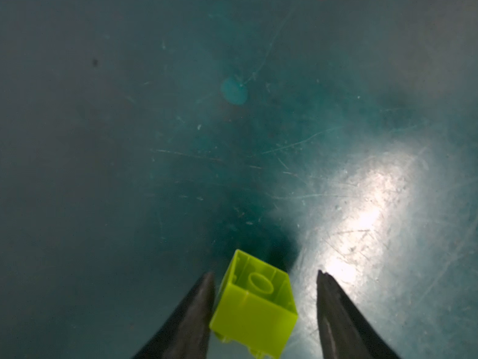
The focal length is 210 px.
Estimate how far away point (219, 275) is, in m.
0.107
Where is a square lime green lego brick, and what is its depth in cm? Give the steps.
Pixel: (255, 313)
Edges: (220, 290), (293, 326)
Span in the image = sqrt((293 - 220)**2 + (326 - 290)**2) = 81 px
Physical span ~ 3.1 cm
Distance from the camera = focal length * physical span / span in the image = 210 * 3.1 / 81 = 8.0 cm
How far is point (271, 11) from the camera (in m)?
0.102
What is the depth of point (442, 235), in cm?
11.3
